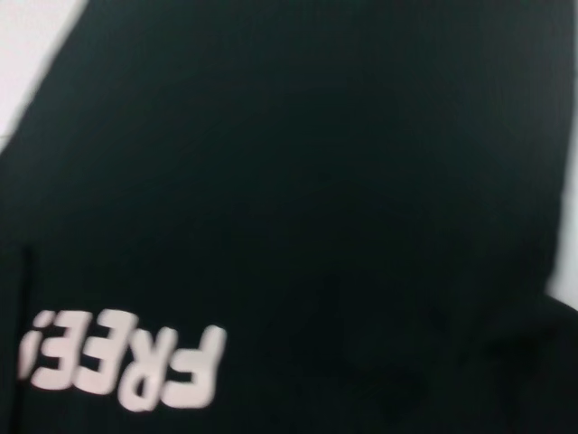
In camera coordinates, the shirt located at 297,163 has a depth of 0.363 m.
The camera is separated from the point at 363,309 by 0.287 m.
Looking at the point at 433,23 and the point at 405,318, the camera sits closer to the point at 405,318.
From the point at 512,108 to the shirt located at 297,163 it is 0.134 m.
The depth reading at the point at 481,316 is 0.256 m.
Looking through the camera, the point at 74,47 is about 0.607 m away.
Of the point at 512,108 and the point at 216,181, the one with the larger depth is the point at 216,181.
